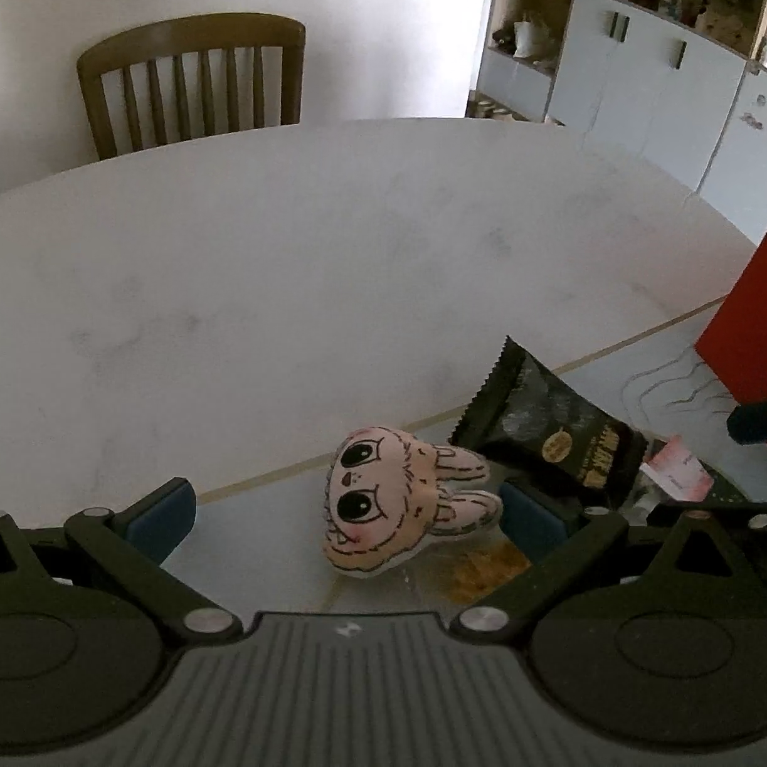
Query: How wide is the soft plush bunny seen at 388,502 from the gripper's point of view?
a. 0.053 metres
b. 0.079 metres
Result: a
Query: Report the depth value at the soft plush bunny seen at 388,502.
a. 0.204 metres
b. 0.136 metres
Result: b
